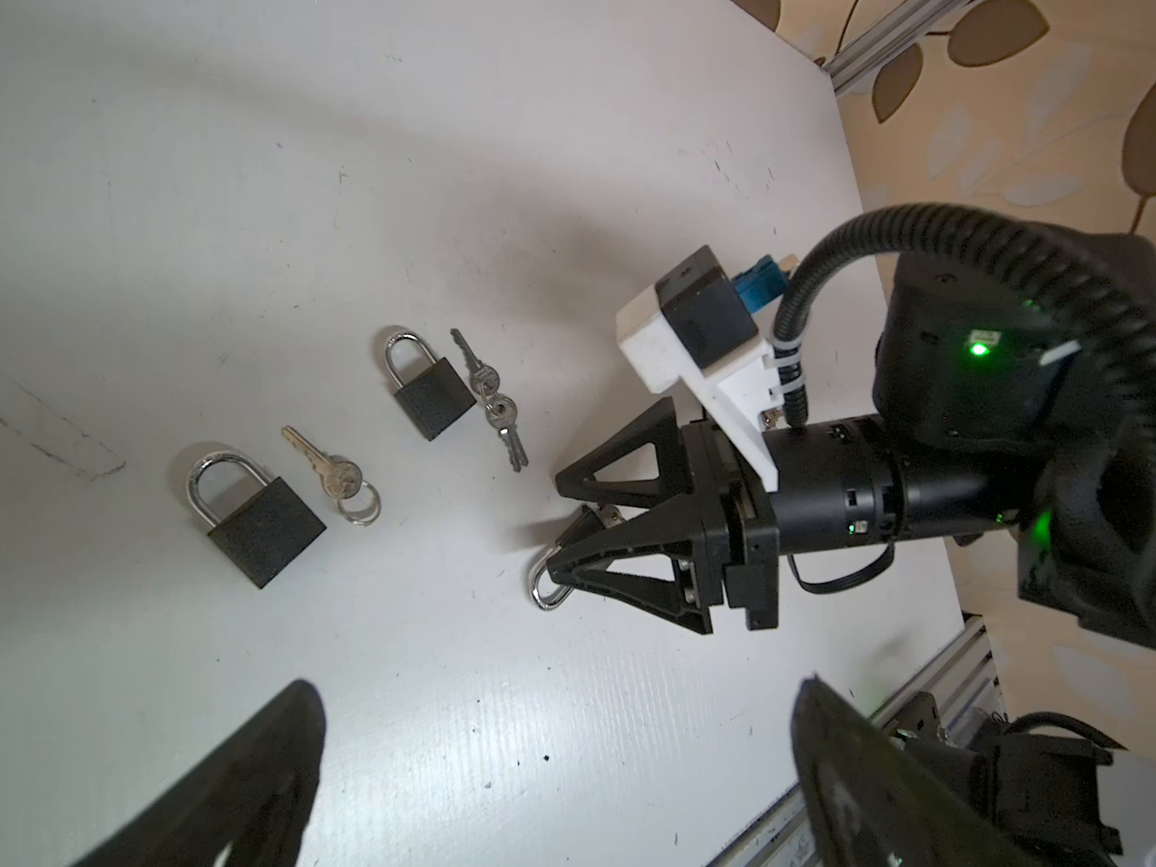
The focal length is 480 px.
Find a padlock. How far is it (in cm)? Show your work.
Pixel: (270, 528)
Opposite edges: (199, 459), (293, 559)
Size in pixels = sqrt((293 - 199)**2 + (559 - 459)**2) = 137 px
Actual size ~ 5.2 cm
Distance from the camera = focal length * actual size / size in pixels = 480 * 5.2 / 137 = 18.2 cm
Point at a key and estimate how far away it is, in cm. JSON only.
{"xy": [342, 477], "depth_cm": 21.9}
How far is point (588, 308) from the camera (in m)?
0.328
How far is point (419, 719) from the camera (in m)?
0.219
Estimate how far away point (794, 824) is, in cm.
34.3
